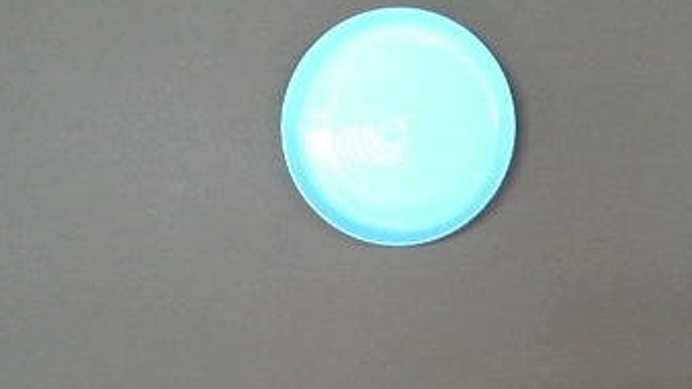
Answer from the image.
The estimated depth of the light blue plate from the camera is 63 cm.
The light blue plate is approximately 18 cm in width.
